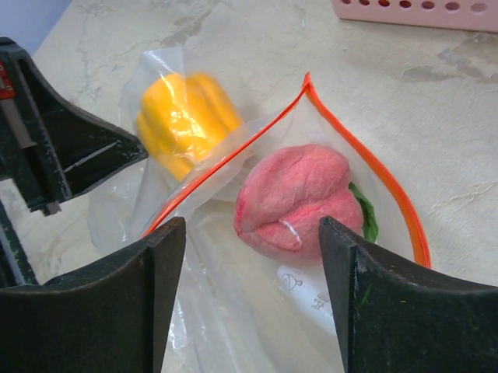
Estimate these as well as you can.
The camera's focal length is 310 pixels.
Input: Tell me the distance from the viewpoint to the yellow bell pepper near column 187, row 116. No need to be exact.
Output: 21 centimeters
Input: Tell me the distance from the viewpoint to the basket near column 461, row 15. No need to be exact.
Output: 20 centimeters
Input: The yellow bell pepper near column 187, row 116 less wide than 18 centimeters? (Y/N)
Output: Y
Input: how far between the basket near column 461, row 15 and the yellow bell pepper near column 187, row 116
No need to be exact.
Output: 19 centimeters
